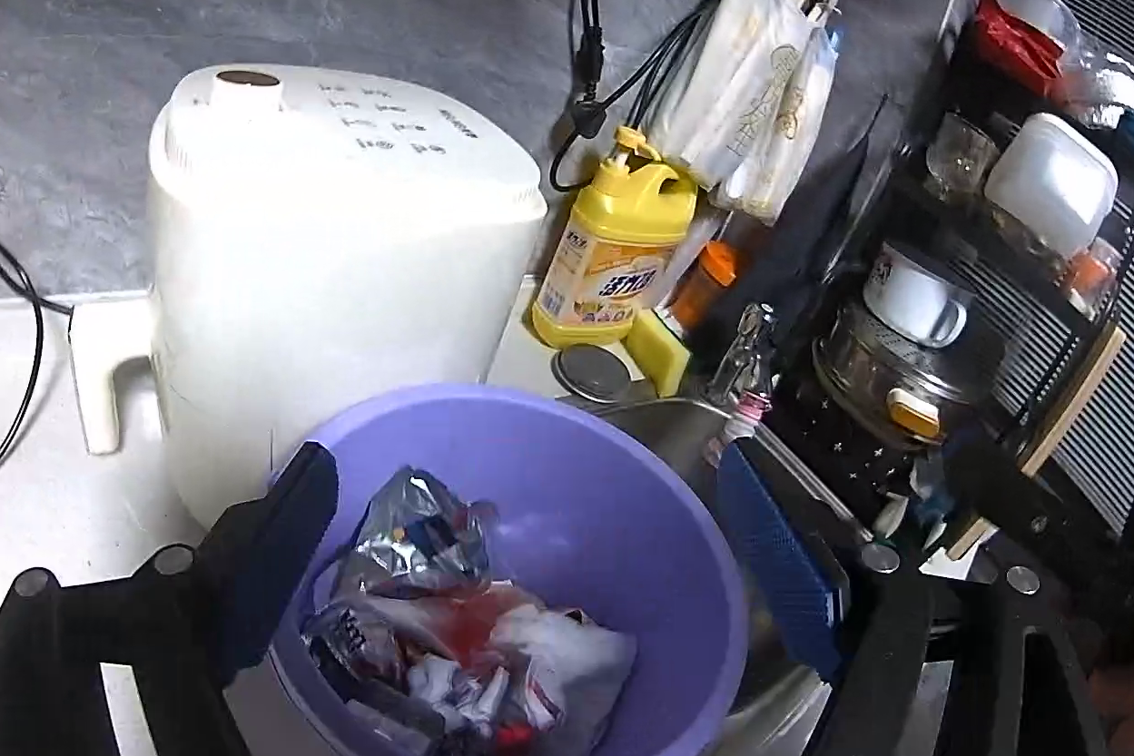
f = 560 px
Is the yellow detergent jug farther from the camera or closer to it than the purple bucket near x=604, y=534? Farther
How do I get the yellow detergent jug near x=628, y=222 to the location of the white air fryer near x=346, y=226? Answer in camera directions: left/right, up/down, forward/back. Left: 169mm, down: 47mm and back: 327mm
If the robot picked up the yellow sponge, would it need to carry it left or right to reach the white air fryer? Left
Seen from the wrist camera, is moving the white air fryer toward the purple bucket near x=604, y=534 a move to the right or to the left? Right
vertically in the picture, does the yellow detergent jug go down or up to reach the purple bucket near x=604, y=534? Down
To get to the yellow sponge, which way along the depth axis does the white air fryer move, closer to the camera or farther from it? Farther
